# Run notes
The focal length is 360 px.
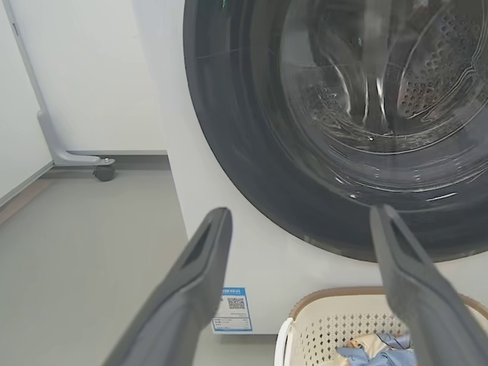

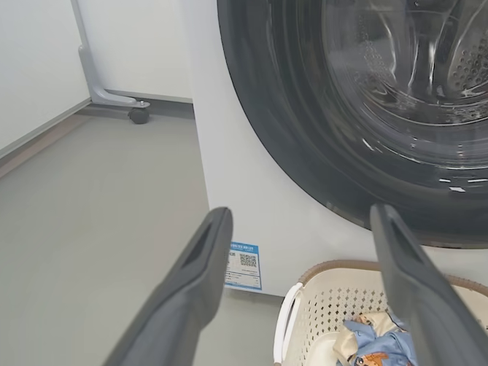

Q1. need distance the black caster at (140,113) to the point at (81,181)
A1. 30.5 cm.

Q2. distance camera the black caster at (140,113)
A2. 114.6 cm.

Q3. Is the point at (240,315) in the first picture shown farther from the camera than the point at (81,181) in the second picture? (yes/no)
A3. No.

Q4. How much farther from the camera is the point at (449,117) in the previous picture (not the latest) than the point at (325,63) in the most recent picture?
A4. 6.1 cm.

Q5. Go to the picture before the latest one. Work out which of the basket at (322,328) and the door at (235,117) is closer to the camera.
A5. The door.

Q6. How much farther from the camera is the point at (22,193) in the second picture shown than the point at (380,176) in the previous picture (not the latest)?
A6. 45.7 cm.

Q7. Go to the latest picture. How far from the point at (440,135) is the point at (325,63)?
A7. 16.4 cm.

